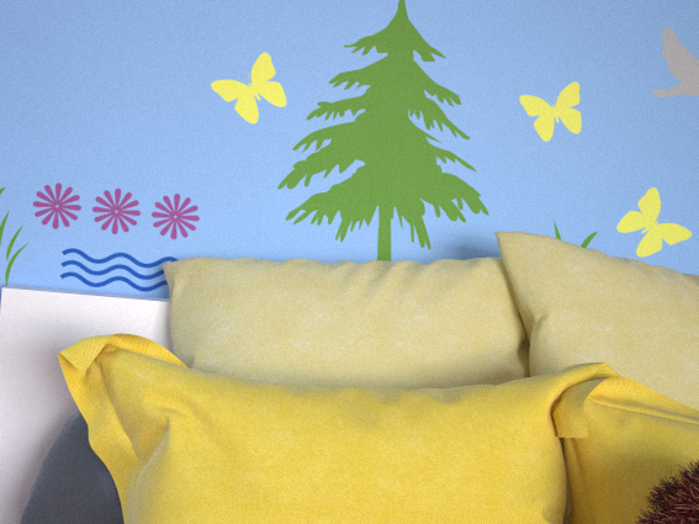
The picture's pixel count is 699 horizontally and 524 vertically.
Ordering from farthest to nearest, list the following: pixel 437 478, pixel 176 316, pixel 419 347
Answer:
pixel 176 316 → pixel 419 347 → pixel 437 478

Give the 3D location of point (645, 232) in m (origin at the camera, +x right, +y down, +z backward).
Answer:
(0.49, -0.05, -1.86)

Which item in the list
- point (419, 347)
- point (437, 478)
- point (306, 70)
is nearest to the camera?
point (437, 478)

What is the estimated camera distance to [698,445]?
49.3 inches

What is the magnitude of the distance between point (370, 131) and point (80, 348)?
2.26ft

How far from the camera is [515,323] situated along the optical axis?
1598 mm

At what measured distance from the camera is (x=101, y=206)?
1.76 m

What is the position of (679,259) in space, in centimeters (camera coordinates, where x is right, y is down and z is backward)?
(55, 0, -187)

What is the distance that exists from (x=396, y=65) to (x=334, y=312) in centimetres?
49

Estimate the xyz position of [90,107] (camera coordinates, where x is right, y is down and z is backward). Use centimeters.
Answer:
(-42, -25, -175)

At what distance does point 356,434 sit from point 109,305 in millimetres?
638

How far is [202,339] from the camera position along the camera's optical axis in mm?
1551

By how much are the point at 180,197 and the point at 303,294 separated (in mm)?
344

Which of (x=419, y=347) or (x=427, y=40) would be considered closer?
(x=419, y=347)

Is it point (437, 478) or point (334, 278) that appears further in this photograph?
point (334, 278)

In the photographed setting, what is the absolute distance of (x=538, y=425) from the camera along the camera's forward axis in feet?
4.06

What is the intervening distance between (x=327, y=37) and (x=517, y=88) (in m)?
0.32

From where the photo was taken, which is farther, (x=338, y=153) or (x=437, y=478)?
(x=338, y=153)

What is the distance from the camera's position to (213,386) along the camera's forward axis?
1239 mm

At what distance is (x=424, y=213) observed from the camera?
1.82 m

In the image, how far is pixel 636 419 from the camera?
1.28 metres

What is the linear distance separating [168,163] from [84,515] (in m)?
0.63

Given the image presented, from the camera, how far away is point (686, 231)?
1869mm
